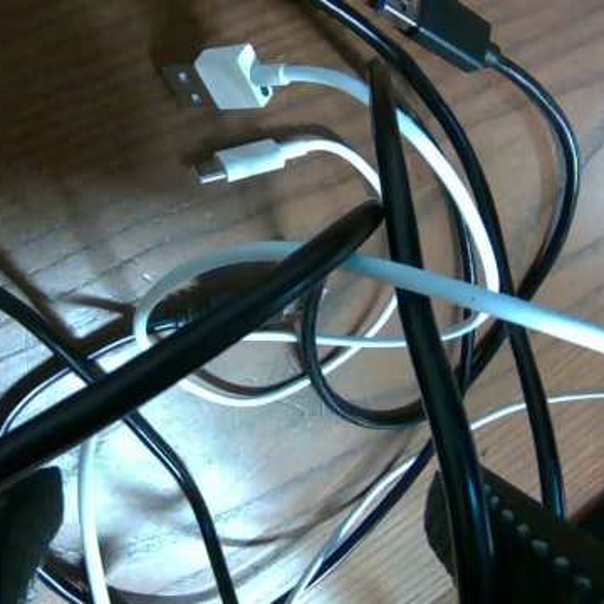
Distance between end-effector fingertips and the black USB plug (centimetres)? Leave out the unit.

13.6

